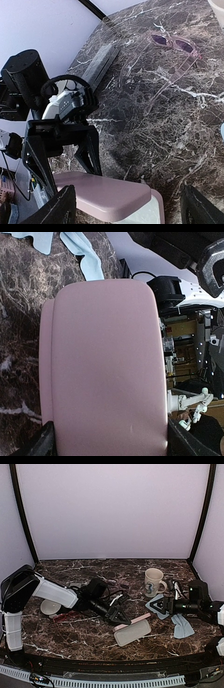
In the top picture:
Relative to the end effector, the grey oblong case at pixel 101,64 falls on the left.
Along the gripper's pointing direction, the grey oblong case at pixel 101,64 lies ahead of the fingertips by 39 centimetres.
